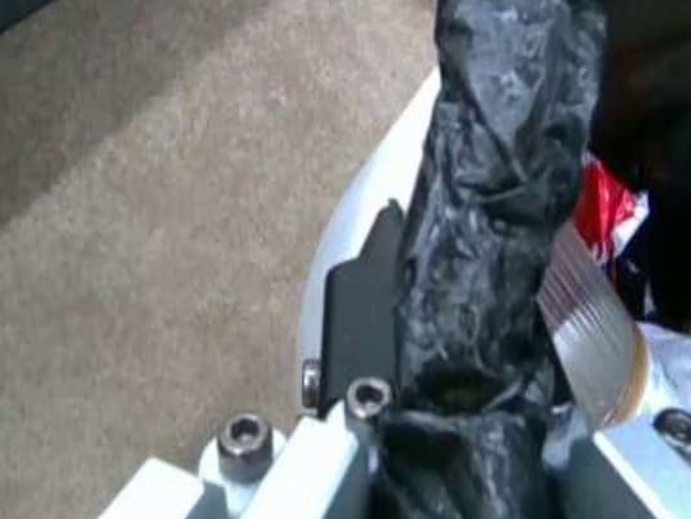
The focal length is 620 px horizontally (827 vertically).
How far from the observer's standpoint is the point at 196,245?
1.784ft

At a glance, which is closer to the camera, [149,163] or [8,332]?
[8,332]

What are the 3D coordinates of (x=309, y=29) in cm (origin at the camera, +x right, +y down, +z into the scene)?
(-4.0, -19.2, 69.4)

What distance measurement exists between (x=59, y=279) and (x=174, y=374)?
0.104 metres

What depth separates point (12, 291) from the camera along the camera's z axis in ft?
1.537

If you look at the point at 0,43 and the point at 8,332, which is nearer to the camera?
the point at 8,332

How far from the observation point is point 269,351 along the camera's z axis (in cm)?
53.9

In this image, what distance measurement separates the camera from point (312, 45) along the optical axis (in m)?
0.689

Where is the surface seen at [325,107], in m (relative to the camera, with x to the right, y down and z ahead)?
(-0.021, -0.122, 0.668)

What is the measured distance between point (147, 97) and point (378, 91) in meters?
0.263

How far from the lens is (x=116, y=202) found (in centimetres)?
52.6

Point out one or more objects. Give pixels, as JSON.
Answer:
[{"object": "trash bin", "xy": [513, 114]}]

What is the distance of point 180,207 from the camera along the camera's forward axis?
54.9 cm

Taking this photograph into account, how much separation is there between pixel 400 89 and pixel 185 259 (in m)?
0.319

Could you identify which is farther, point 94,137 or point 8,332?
point 94,137

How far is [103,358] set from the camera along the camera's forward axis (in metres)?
0.479

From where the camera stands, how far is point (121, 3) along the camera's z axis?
59.6 centimetres

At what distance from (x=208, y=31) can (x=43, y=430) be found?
0.331 m
